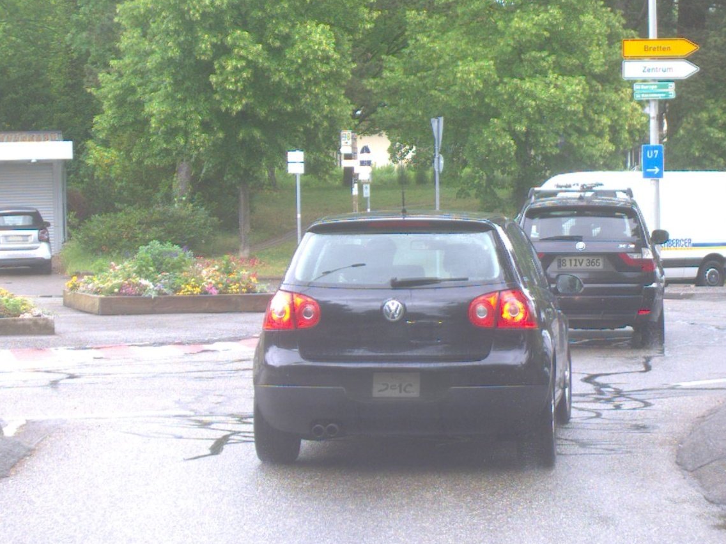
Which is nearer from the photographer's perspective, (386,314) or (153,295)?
(386,314)

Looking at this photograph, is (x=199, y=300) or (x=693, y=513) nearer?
(x=693, y=513)

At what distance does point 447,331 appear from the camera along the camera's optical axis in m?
11.9

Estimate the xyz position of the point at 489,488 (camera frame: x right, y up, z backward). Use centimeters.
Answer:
(67, -115, -1174)

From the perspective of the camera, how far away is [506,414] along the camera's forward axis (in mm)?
11817

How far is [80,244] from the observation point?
57784 millimetres

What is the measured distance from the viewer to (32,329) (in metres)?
24.6

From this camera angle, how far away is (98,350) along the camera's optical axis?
23081 millimetres

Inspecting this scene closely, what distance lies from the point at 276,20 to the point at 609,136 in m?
8.77

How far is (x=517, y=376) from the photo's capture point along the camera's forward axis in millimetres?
11879

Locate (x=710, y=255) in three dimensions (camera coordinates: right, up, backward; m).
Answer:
(6.91, 0.34, -43.73)

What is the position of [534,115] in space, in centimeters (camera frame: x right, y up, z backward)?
(399, 360, -5097)

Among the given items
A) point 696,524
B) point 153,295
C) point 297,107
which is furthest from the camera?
point 297,107

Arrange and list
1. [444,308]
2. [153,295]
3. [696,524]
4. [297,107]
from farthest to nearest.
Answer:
[297,107]
[153,295]
[444,308]
[696,524]

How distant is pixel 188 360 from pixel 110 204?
37299mm

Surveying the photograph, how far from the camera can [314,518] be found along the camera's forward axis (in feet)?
34.8

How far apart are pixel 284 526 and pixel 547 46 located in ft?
139

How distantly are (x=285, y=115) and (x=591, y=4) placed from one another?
8059 millimetres

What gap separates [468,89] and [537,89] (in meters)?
1.63

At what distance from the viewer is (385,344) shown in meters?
11.8

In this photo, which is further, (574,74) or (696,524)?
(574,74)

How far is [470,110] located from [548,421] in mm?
39869

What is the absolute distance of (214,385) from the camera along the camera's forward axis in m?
18.7
